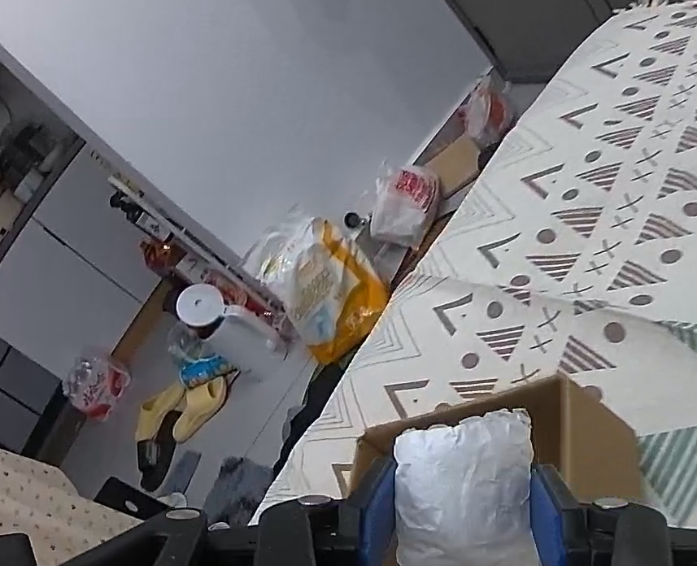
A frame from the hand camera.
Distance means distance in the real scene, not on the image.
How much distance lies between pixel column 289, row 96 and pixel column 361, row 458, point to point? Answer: Roughly 47.7 inches
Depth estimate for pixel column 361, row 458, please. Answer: Roughly 14.7 inches
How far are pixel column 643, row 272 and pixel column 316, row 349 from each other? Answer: Roughly 41.5 inches
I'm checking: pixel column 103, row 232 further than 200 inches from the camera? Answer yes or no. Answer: No
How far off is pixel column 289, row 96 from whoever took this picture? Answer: Roughly 56.5 inches
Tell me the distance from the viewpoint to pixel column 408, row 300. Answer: Roughly 22.8 inches
